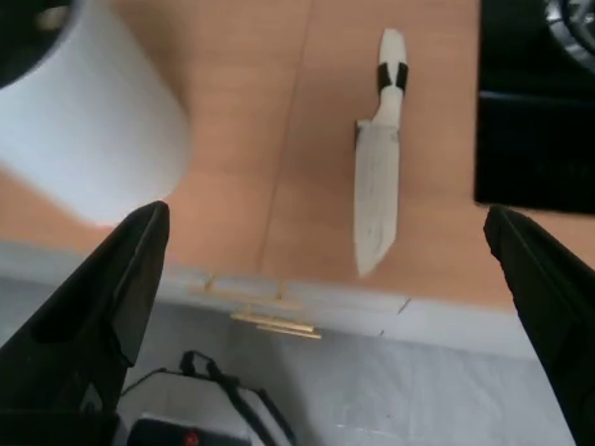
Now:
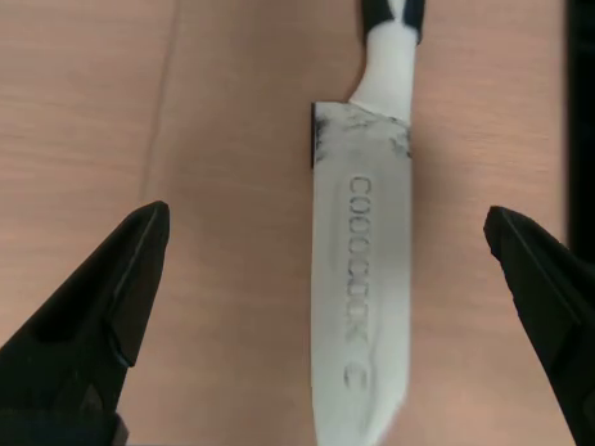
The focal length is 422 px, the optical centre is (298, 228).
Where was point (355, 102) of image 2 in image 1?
[375, 119]
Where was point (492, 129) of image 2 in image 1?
[443, 131]
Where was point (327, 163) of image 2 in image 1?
[362, 146]
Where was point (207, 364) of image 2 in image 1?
[306, 232]
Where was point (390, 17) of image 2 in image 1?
[390, 83]
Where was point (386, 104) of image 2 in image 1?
[389, 120]
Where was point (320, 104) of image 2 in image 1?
[359, 121]
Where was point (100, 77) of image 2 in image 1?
[257, 113]
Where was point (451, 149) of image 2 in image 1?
[422, 141]
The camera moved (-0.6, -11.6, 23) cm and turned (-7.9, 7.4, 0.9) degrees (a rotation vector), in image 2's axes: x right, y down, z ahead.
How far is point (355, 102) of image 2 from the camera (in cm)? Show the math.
In image 1: (375, 119)
Lens distortion: small
With the camera's turn undone = (375, 119) rotated by (7.9, -7.4, -0.9) degrees = (320, 56)
Parallax in y = 56 − 102 = -46 px
Pixels from centre = 56 − 228 = -172 px
Depth = (focal length × move down − pixels from centre × move ahead) / parallax = (422 × (-11.6) − (-172) × 23) / (-46) = (-4895.2 − (-3956)) / (-46) = -939.2 / (-46) = 20.4 cm
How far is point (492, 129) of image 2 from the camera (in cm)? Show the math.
In image 1: (443, 131)
Lens distortion: small
With the camera's turn undone = (443, 131) rotated by (7.9, -7.4, -0.9) degrees = (387, 70)
Parallax in x = 387 − 492 = -105 px
Pixels from centre = 387 − 298 = 89 px
Depth = (focal length × move right − pixels from centre × move ahead) / parallax = (422 × (-0.6) − 89 × 23) / (-105) = (-253.2 − 2047) / (-105) = -2300.2 / (-105) = 21.9 cm
